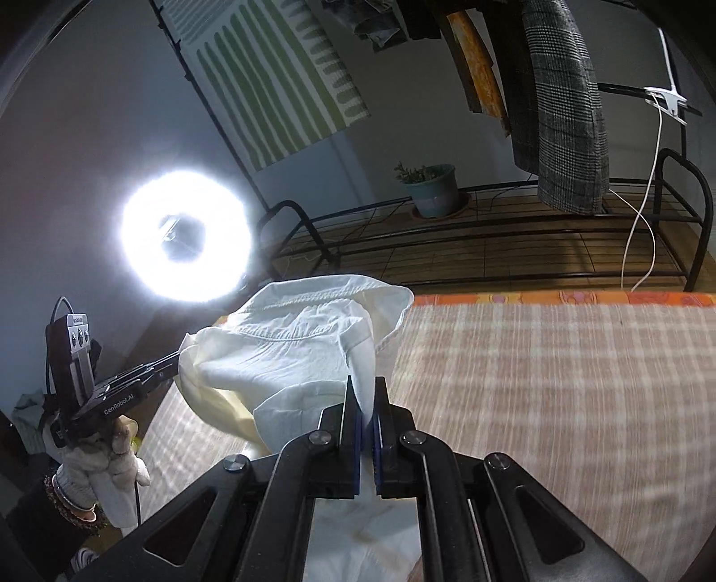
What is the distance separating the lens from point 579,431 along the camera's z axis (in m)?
0.167

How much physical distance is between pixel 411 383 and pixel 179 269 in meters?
0.492

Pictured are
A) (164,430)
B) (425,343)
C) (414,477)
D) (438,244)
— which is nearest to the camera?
(414,477)

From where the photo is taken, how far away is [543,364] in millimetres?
229

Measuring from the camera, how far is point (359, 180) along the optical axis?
1.215 m

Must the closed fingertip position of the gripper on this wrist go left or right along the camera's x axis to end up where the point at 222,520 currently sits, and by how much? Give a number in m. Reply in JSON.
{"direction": "left", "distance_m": 0.033}

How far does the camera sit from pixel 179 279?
48.5 cm

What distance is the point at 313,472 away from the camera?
6.8 centimetres

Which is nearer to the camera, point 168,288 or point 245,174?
point 168,288

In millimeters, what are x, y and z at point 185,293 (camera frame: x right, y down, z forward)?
(-373, -39, 508)

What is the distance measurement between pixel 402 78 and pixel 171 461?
4.398ft

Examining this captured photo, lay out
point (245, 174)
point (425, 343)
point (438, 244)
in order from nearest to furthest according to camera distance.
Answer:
1. point (425, 343)
2. point (245, 174)
3. point (438, 244)

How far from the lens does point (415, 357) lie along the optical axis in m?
0.307

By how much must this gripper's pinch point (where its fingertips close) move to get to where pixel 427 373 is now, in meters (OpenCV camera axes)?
(0.071, 0.029, 0.155)

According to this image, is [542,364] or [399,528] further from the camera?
[542,364]

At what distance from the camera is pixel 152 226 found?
1.311 feet

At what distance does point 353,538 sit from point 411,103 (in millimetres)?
1241

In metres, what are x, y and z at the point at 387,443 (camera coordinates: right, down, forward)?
(0.009, 0.041, 0.079)

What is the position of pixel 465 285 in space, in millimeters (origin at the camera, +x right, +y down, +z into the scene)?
(326, -79, 808)

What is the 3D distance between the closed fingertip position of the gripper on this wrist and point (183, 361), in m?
0.166

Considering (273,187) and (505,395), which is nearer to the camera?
(505,395)

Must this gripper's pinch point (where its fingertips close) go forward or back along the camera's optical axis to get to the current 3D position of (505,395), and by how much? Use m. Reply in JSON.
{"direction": "forward", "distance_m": 0.098}

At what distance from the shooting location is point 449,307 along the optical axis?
1.115ft

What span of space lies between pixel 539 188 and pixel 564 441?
1.477ft

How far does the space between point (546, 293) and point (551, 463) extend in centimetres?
20.6

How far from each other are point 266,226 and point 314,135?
1.614 feet

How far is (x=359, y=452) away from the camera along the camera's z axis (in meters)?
0.077
